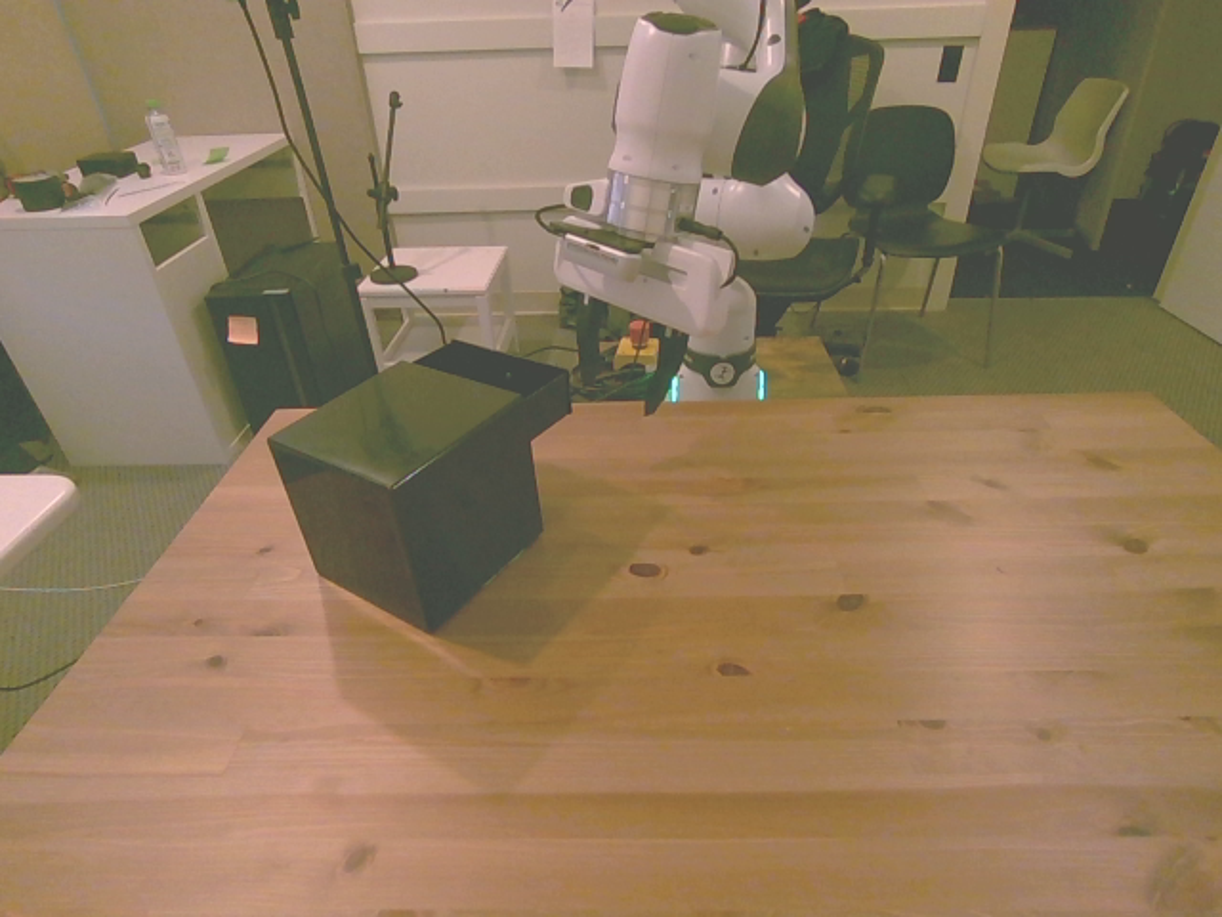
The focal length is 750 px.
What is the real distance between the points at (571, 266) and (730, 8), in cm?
32.9
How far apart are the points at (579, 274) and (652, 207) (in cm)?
12.5
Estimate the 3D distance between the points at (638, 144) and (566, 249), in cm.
14.7
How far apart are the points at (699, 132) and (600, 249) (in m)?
0.147
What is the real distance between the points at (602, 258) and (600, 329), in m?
0.077
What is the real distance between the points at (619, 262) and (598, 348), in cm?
10.3
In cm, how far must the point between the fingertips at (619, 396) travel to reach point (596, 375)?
4.1
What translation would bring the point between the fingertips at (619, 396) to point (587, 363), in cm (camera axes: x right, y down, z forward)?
-3.4, -3.5, 0.6
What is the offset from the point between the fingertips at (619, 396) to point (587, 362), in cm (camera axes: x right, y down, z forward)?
-3.4, -3.7, 0.6
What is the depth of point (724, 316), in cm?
67.9
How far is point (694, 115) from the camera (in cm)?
62.7
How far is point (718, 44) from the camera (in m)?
0.622
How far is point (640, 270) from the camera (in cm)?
70.4
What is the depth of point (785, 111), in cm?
68.4
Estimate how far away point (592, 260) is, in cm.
73.9
